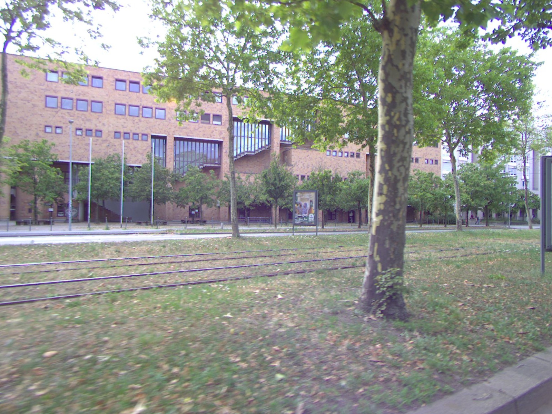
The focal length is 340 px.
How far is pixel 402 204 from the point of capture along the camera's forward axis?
4196 mm

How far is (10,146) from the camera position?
2829 centimetres

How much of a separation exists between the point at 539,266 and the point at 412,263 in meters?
2.74

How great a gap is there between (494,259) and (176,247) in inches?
404

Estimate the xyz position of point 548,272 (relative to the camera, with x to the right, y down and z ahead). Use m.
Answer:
(5.72, 1.32, 7.49)

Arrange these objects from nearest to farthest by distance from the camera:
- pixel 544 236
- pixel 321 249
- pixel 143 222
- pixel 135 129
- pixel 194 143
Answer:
pixel 544 236
pixel 321 249
pixel 143 222
pixel 135 129
pixel 194 143

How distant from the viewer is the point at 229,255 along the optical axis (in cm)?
1063

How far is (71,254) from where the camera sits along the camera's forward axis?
33.3 feet

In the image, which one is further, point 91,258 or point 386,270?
point 91,258

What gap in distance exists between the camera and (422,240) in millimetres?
16879

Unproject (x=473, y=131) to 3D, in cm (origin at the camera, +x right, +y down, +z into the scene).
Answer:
(1572, -575, 2812)

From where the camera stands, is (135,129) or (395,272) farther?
(135,129)

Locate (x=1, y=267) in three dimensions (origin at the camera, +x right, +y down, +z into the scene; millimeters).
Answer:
(-6801, 1432, 8038)

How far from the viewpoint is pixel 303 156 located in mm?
57338

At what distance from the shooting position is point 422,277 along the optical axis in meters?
6.85

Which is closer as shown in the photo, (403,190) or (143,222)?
(403,190)

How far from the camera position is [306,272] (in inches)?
311

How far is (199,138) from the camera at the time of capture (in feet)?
169

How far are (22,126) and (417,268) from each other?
50450 mm

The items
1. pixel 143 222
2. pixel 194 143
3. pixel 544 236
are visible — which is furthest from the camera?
pixel 194 143

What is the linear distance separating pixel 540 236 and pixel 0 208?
52.3 meters

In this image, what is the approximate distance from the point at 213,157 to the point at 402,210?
1989 inches

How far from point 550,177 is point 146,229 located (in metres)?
24.6
